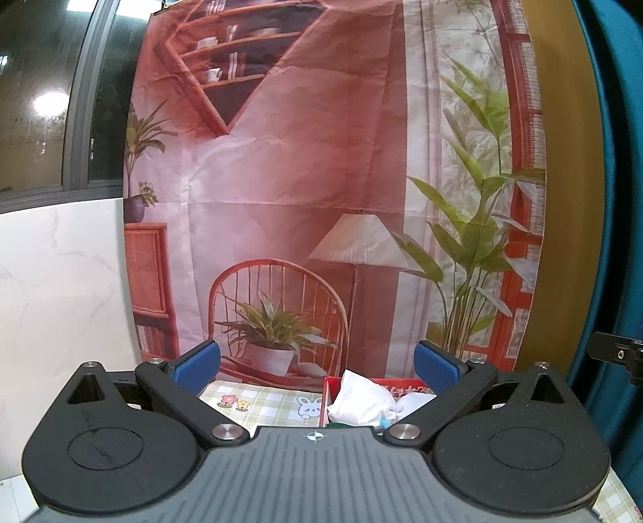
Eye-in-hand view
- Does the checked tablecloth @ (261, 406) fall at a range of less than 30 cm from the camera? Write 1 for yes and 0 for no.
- 0
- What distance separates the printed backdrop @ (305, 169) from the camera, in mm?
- Approximately 675 mm
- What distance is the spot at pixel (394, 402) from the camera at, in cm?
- Approximately 49.6 cm
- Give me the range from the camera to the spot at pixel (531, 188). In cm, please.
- Approximately 56.7 cm
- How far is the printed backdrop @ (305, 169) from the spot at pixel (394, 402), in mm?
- Approximately 533 mm
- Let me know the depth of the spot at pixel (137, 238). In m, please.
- Approximately 0.804 m
